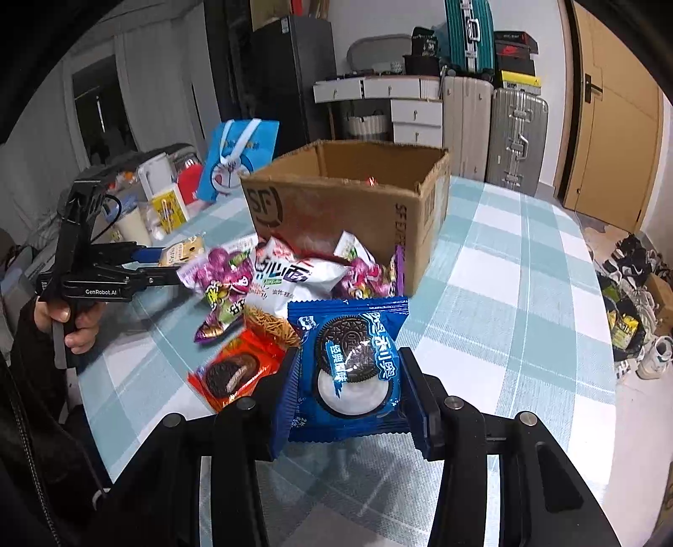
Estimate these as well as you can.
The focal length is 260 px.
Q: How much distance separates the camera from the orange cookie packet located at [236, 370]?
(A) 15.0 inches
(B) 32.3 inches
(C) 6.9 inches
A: C
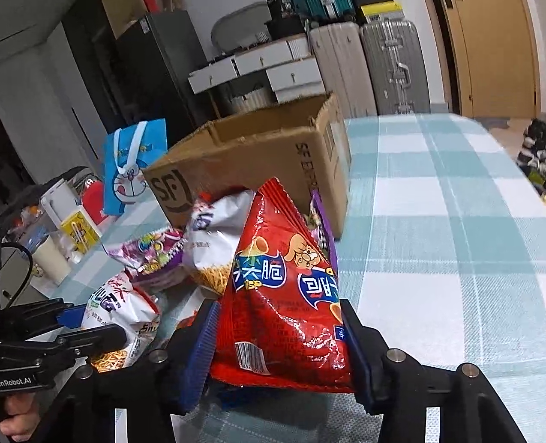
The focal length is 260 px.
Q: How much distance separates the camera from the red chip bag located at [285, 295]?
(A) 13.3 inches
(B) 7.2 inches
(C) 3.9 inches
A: C
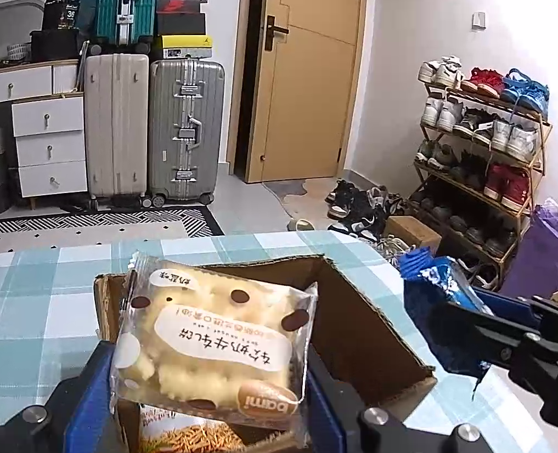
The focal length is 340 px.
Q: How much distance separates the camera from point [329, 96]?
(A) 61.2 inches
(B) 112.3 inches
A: B
